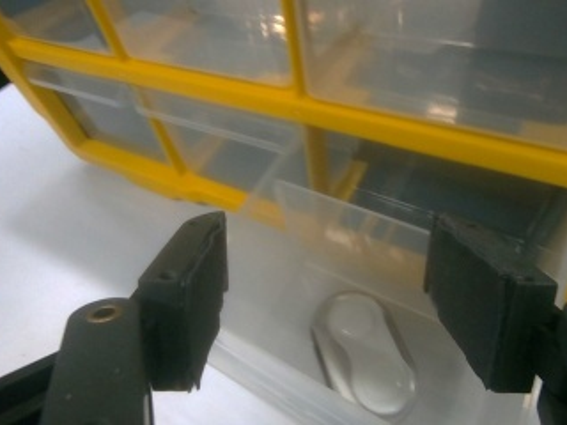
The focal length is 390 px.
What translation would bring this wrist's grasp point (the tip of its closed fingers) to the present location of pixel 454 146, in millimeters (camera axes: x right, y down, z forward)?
(55, -32, 36)

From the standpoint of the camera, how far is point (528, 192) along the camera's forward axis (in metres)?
0.165

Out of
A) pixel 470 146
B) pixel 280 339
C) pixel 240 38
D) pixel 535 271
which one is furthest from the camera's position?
pixel 280 339

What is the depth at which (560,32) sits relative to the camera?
10.7 centimetres

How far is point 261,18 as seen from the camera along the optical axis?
162 mm

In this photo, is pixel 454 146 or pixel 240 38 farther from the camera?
pixel 240 38

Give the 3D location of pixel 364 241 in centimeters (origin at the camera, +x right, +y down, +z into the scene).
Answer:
(3.7, 1.4, 17.7)

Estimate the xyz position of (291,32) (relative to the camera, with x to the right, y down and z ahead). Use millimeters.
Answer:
(3, -72, 154)

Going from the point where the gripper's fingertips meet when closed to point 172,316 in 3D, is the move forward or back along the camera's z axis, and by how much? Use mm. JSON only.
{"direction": "back", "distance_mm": 43}

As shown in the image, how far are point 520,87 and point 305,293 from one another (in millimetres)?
167

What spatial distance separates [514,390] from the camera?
0.239 ft

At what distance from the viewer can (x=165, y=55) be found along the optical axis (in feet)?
0.691

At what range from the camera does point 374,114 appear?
0.533 ft

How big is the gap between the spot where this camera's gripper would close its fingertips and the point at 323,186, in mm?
103

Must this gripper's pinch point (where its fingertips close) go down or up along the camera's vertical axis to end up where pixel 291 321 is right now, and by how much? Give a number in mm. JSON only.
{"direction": "down", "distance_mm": 60}

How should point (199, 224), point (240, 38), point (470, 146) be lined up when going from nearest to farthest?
1. point (199, 224)
2. point (470, 146)
3. point (240, 38)

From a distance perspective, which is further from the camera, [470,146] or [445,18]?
[470,146]

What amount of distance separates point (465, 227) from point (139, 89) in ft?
0.689

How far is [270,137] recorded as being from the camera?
200 mm

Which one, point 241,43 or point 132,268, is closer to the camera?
point 241,43

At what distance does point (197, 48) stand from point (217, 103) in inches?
1.11

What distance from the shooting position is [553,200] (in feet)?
0.525

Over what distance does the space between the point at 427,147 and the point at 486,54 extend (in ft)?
0.136

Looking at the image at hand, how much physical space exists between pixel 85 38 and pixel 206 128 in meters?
0.097

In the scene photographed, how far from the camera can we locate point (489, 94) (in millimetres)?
131

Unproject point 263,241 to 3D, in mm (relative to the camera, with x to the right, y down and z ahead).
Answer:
(-10, 14, 190)

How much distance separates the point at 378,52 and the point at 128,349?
0.132 meters
